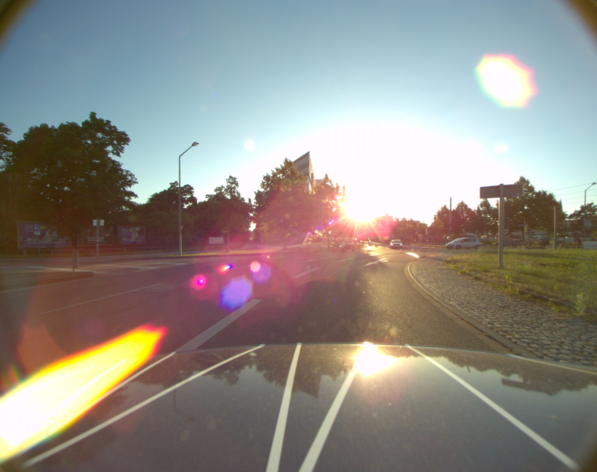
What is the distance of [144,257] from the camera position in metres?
19.1

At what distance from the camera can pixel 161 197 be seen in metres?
43.5

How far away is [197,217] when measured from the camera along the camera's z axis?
47557 millimetres

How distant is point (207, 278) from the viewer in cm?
909

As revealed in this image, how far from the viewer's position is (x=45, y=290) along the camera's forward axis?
7.34 meters

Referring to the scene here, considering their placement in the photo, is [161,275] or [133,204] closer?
[161,275]

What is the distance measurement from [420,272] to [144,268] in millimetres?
14924

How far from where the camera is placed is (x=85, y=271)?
1173cm

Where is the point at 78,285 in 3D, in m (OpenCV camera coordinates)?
(-8.55, 1.82, 8.12)

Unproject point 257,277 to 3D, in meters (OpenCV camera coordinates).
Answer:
(-1.81, 1.67, 9.08)

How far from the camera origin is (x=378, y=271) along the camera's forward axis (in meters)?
10.0

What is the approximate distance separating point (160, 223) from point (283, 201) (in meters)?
20.1

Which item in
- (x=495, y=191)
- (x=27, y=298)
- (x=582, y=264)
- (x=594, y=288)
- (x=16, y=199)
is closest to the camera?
(x=594, y=288)

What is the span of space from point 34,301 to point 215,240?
137ft

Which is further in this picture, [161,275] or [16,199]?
[16,199]

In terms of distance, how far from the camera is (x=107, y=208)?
74.8 feet

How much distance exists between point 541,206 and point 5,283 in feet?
227

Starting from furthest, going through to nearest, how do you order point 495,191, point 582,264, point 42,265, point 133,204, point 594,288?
point 133,204, point 42,265, point 582,264, point 495,191, point 594,288

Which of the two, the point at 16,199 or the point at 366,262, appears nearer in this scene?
the point at 366,262

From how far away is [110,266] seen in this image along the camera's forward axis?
13946 mm

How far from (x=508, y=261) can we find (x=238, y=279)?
13740 millimetres

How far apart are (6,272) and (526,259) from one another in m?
27.9

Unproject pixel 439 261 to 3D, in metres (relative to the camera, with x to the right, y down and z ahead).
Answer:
(8.53, 1.39, 12.81)
